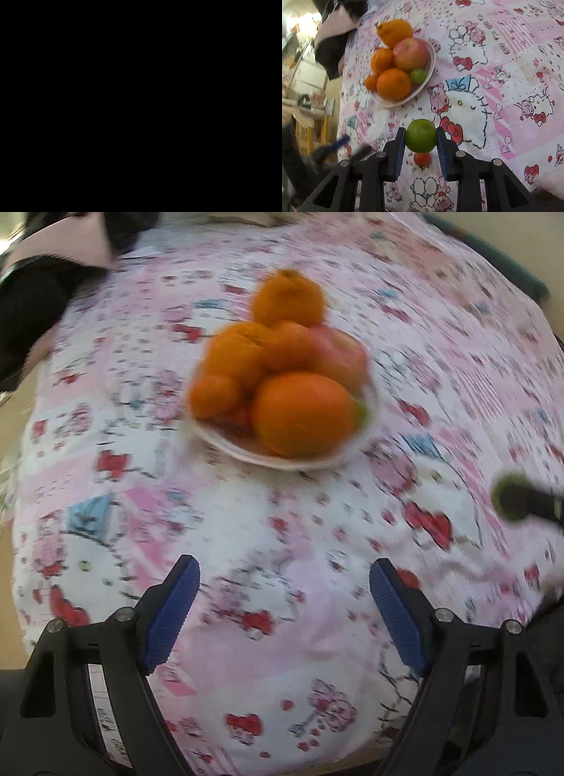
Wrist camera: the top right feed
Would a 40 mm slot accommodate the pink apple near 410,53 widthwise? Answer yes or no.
no
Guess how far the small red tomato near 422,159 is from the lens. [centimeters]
19.7 cm
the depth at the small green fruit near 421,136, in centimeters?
11.0 cm
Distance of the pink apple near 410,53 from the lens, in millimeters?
240 mm
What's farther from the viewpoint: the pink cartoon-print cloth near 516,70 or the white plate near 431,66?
the white plate
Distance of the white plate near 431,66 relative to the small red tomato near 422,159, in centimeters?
18.5 cm
